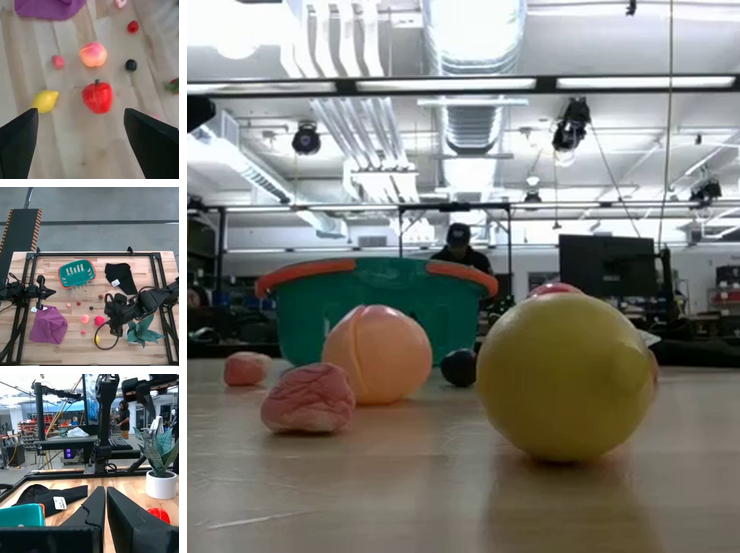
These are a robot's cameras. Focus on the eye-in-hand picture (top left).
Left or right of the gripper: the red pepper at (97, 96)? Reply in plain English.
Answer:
Right, I think.
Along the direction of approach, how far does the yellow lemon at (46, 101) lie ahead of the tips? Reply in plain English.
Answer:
It's 213 millimeters.
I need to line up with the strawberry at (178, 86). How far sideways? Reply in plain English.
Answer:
Roughly 193 millimeters right for the strawberry at (178, 86).
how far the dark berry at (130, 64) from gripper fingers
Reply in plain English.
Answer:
Around 275 millimeters, I'd say.
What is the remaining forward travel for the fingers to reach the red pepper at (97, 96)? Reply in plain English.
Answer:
198 millimeters.
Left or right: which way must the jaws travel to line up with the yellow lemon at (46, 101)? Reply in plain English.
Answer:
Easy: left.
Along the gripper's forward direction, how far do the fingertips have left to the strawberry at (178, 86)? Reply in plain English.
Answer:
About 209 millimeters along the axis.
